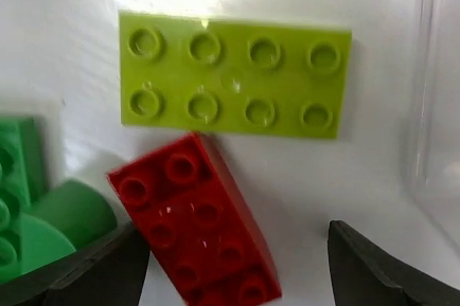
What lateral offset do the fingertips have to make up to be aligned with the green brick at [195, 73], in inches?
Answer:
0.4 in left
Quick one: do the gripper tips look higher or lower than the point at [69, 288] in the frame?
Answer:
higher
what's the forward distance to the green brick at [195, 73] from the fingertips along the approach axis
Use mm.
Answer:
15 mm
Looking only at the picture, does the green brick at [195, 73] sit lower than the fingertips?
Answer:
no
